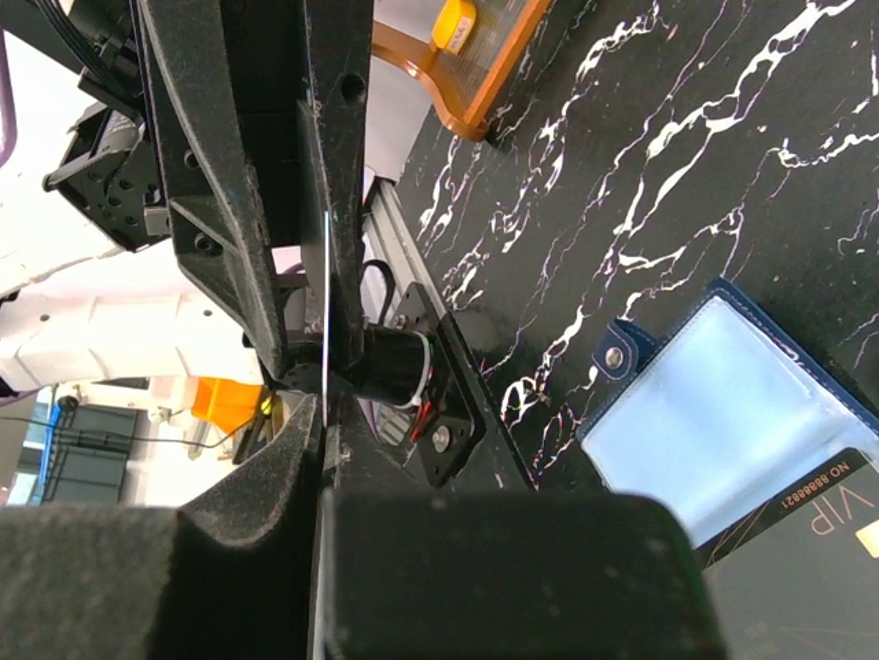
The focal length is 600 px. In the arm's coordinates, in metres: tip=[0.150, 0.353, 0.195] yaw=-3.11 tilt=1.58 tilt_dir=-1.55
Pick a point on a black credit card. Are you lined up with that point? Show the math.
Black credit card: pixel (824, 564)
Spot straight below the gripper: (785, 511)
Offset right in the image ≈ 0.003 m
Offset up in the image ≈ -0.019 m
Image right, in the arm's axes = (cos(yaw), sin(yaw)) = (cos(-3.11), sin(-3.11)) = (-1.000, -0.032)
Image up, in the arm's axes = (-sin(yaw), cos(yaw)) = (0.032, -1.000)
Move = offset right × image right + offset up × image up = 0.003 × (-1.000, -0.032) + (-0.019) × (0.032, -1.000) = (-0.004, 0.019) m
Goal = tip + move = (0.150, 0.353) + (-0.004, 0.019) = (0.146, 0.372) m
Length of the move = √((-0.004)² + 0.019²) = 0.019 m
Lined up (within 0.02 m)? 0.019 < 0.02, so yes
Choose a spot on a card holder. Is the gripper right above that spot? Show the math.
Card holder: pixel (727, 415)
Spot straight below the gripper: (785, 511)
Offset right in the image ≈ -0.001 m
Offset up in the image ≈ 0.038 m
Image right, in the arm's axes = (cos(yaw), sin(yaw)) = (cos(-3.11), sin(-3.11)) = (-1.000, -0.032)
Image up, in the arm's axes = (-sin(yaw), cos(yaw)) = (0.032, -1.000)
Move = offset right × image right + offset up × image up = -0.001 × (-1.000, -0.032) + 0.038 × (0.032, -1.000) = (0.002, -0.038) m
Goal = tip + move = (0.150, 0.353) + (0.002, -0.038) = (0.152, 0.315) m
Length of the move = √(0.002² + (-0.038)²) = 0.038 m
Lined up (within 0.02 m)? 0.038 ≥ 0.02, so no
